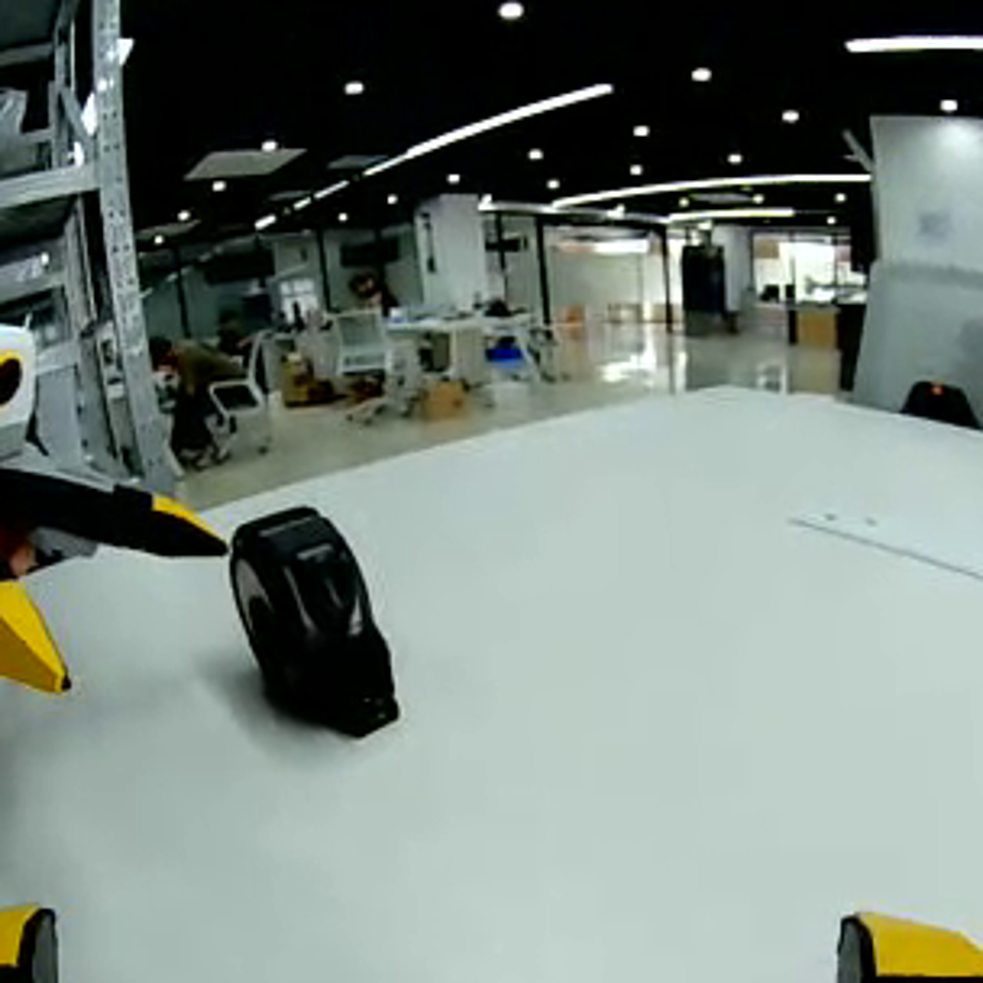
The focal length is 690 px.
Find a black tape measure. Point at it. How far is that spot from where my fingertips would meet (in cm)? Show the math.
Where the fingertips would meet: at (467, 894), depth: about 12.5 cm
Black tape measure: at (299, 586), depth: about 28.3 cm
Forward = object depth - fingertip depth = 28.3 - 12.5 = 15.8 cm
Right of the fingertips: about -6.6 cm
Down from the fingertips: about -6.0 cm
Distance = sqrt(forward^2 + right^2 + down^2) = sqrt(15.8^2 + (-6.6)^2 + (-6.0)^2) = 18.1 cm
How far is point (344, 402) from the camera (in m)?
4.98
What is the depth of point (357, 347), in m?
4.92
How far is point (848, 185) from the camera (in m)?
4.27
